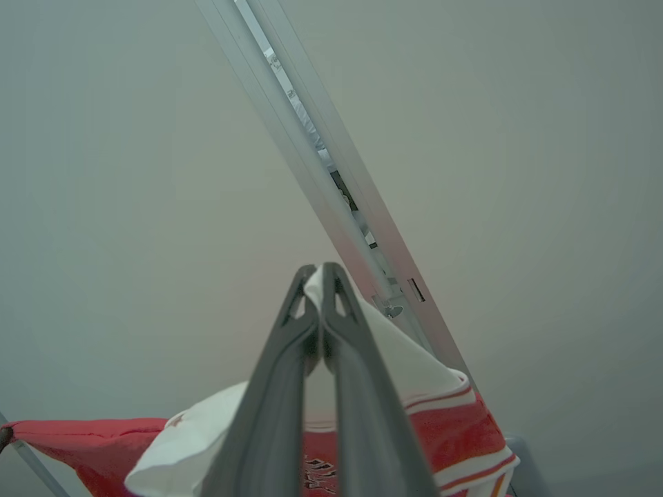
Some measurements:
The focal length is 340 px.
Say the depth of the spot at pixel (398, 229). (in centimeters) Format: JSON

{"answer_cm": 41.8}

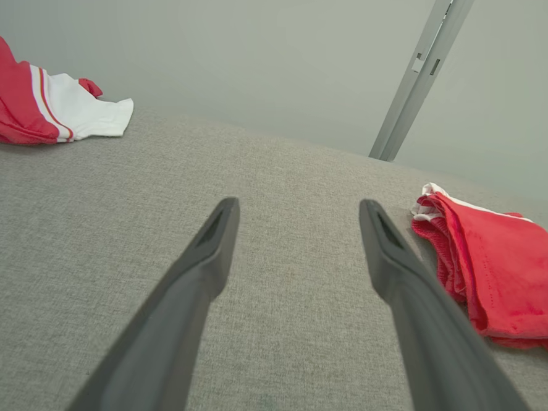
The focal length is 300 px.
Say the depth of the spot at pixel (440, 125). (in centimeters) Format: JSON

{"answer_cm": 71.3}

